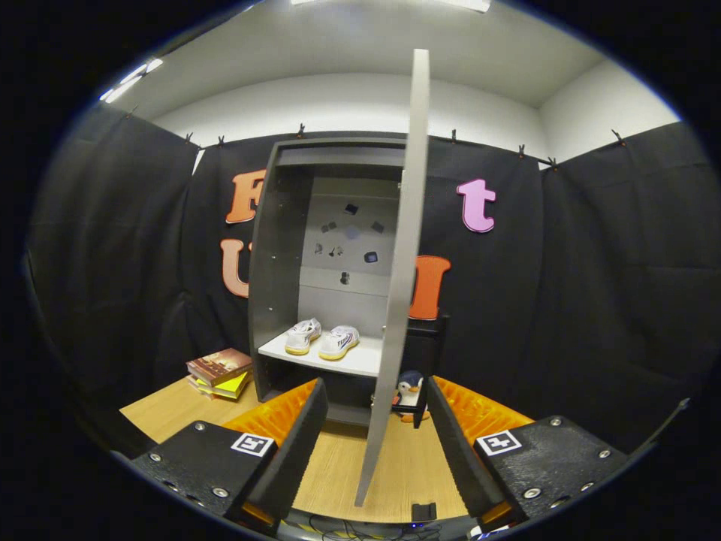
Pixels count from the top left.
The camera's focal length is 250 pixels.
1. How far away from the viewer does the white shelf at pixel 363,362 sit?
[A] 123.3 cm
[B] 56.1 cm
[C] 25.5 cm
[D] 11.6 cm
[B] 56.1 cm
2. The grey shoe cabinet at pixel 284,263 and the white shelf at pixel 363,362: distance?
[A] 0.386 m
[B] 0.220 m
[A] 0.386 m
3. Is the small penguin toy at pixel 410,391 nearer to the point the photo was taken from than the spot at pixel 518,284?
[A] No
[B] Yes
[B] Yes
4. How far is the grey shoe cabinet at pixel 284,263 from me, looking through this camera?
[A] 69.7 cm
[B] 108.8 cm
[A] 69.7 cm
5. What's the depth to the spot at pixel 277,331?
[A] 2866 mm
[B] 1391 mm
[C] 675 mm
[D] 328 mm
[C] 675 mm
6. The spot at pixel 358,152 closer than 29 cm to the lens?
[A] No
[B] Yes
[A] No
